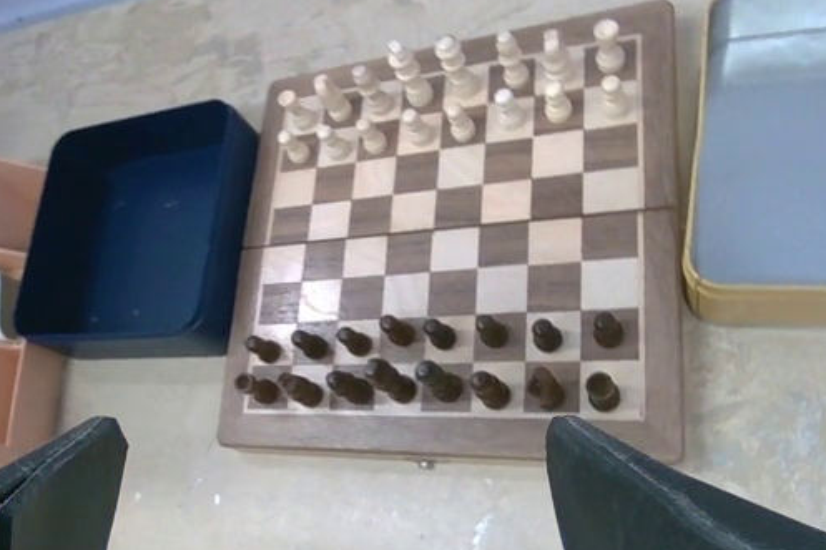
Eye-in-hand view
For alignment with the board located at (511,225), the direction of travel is right.
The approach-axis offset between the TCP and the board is 25.8 centimetres.
